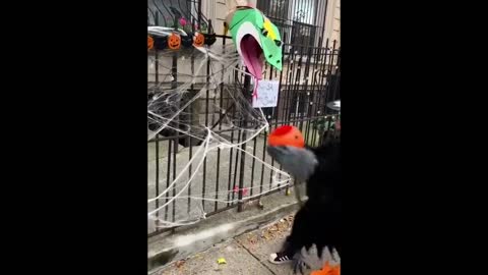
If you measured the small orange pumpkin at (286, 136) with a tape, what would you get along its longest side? Probably 0.21 m.
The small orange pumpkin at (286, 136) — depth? Somewhere near 2.55 m.
